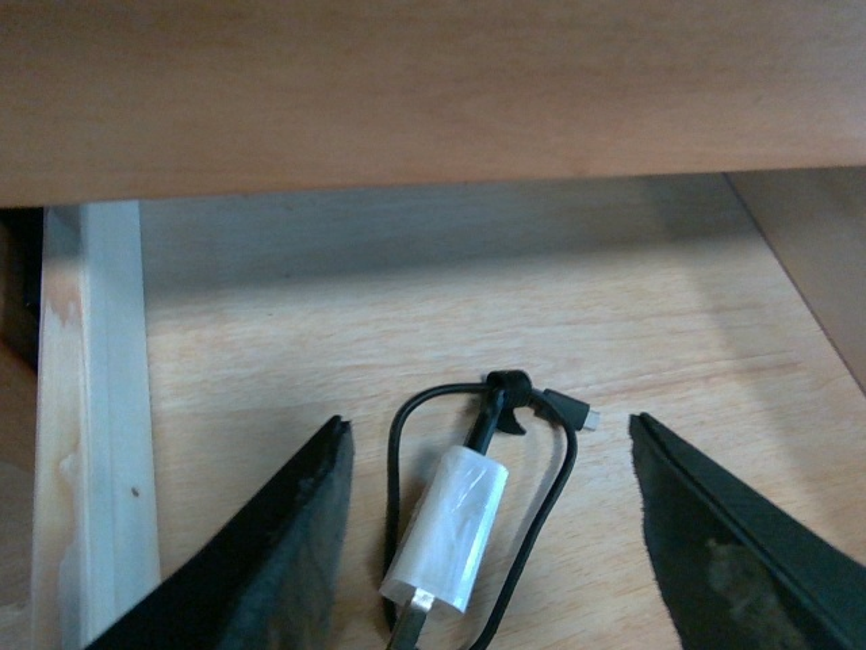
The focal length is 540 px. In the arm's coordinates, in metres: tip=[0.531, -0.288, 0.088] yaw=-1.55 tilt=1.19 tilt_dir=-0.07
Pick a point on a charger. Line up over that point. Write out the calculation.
Charger: pixel (447, 530)
Going straight down, the gripper lands at: (400, 553)
Error right in the picture: about 0.014 m
Error up in the picture: about 0.008 m
Picture right, in the arm's axes = (cos(yaw), sin(yaw)) = (cos(-1.55), sin(-1.55)) = (0.021, -1.000)
Picture up, in the arm's axes = (-sin(yaw), cos(yaw)) = (1.000, 0.021)
Move = error right * picture right + error up * picture up = 0.014 * (0.021, -1.000) + 0.008 * (1.000, 0.021) = (0.008, -0.014) m
New position = tip + move = (0.531, -0.288) + (0.008, -0.014) = (0.539, -0.302) m
Length of the move = sqrt(0.008^2 + (-0.014)^2) = 0.016 m
Lined up before moving (within 0.02 m)? 0.016 < 0.02, so yes
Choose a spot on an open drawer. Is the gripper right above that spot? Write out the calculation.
Open drawer: pixel (407, 327)
Going straight down, the gripper lands at: (400, 553)
Error right in the picture: about 0.003 m
Error up in the picture: about 0.108 m
Picture right, in the arm's axes = (cos(yaw), sin(yaw)) = (cos(-1.55), sin(-1.55)) = (0.021, -1.000)
Picture up, in the arm's axes = (-sin(yaw), cos(yaw)) = (1.000, 0.021)
Move = error right * picture right + error up * picture up = 0.003 * (0.021, -1.000) + 0.108 * (1.000, 0.021) = (0.108, -0.001) m
New position = tip + move = (0.531, -0.288) + (0.108, -0.001) = (0.639, -0.289) m
Length of the move = sqrt(0.108^2 + (-0.001)^2) = 0.108 m
Lined up (within 0.02 m)? 0.108 >= 0.02, so no
